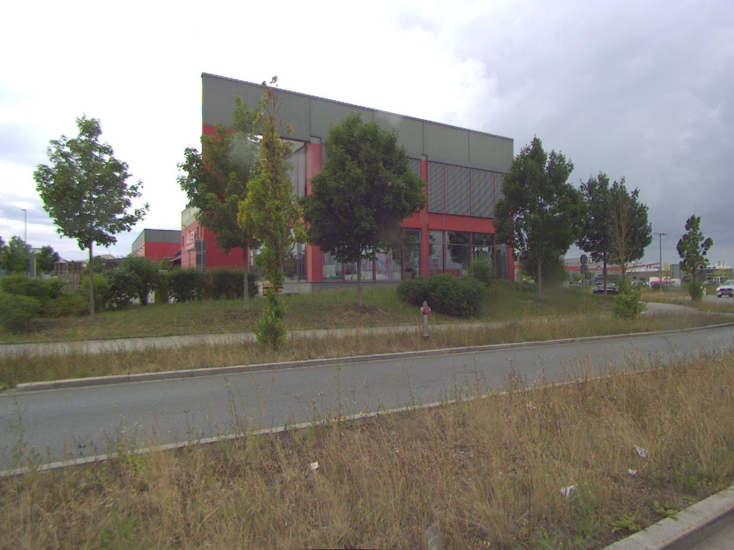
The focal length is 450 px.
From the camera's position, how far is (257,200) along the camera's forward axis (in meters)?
9.76

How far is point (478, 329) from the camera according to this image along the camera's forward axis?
13.1 meters

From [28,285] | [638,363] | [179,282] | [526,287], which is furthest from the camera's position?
[526,287]

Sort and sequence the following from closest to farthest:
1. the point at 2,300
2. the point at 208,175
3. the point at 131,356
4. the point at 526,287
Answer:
the point at 131,356, the point at 2,300, the point at 208,175, the point at 526,287

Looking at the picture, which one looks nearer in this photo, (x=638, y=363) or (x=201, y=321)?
(x=638, y=363)

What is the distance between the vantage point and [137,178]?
15077mm

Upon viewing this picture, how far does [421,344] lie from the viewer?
11419 mm

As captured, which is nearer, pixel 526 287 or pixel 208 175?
pixel 208 175

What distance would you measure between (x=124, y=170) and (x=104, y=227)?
6.44 ft

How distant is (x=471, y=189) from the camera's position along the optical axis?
109ft

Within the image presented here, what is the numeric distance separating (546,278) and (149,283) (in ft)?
87.1

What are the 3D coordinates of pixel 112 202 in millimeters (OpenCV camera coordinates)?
(-8081, -2195, 13974)

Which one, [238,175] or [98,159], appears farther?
[238,175]

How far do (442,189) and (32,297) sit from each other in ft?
82.2

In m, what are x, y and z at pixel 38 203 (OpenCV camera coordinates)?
(-10.52, -2.21, 14.02)

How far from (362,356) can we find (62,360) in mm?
6084

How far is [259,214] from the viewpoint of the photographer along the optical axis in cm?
969

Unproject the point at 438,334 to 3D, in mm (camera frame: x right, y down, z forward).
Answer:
(1920, 1562, 12329)

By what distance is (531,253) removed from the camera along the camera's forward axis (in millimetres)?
33309

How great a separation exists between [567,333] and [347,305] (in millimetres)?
8715

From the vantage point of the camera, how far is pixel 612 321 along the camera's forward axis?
16434mm

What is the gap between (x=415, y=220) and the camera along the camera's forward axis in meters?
30.4

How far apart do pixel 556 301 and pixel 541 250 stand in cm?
307
